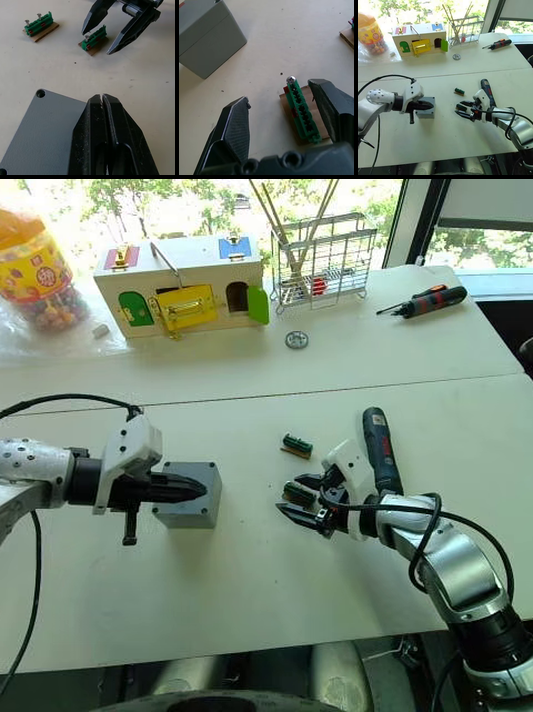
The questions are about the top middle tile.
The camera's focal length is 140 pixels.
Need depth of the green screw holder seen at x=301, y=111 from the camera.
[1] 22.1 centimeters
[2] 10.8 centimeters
2
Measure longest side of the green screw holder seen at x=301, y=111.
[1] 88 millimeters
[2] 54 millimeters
2
